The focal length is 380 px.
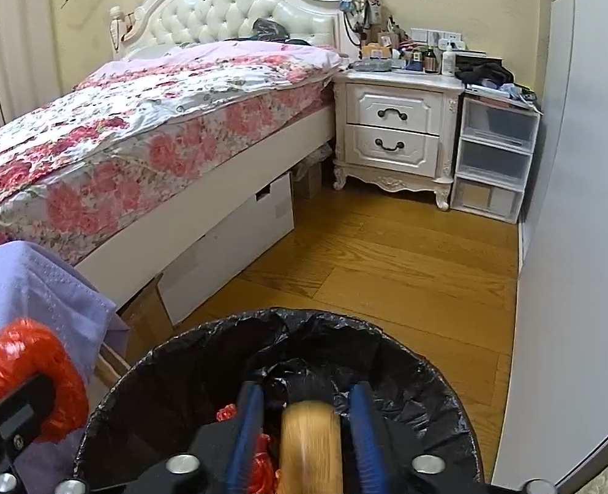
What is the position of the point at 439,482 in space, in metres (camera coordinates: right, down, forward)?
(0.028, 0.047, 0.062)

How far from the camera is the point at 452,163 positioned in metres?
1.500

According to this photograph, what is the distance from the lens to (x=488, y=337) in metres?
0.975

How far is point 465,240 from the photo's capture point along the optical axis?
1397 millimetres

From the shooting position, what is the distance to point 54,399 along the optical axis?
117mm

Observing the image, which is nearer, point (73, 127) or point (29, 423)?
point (29, 423)

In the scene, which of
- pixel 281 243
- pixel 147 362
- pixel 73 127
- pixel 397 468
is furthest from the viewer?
pixel 281 243

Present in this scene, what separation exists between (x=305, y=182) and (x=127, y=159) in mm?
936

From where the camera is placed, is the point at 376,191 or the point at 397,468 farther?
the point at 376,191

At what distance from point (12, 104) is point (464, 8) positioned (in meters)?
3.040

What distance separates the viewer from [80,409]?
0.129 m

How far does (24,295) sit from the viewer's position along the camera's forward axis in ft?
0.852

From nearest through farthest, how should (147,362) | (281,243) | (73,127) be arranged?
(147,362)
(73,127)
(281,243)

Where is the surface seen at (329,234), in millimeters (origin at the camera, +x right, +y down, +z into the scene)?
(96, -48, 1455)

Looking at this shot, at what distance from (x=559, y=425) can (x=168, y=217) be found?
920mm

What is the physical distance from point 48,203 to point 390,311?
936mm

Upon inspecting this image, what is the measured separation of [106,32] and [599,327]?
335.5 cm

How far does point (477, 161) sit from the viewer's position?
145.3 cm

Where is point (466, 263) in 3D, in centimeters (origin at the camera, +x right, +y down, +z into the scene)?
(58.2, 4.7, 127.2)

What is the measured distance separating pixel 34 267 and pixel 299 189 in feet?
4.327

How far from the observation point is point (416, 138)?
1471 mm

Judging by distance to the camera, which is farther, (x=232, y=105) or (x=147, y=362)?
(x=232, y=105)

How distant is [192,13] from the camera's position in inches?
76.20
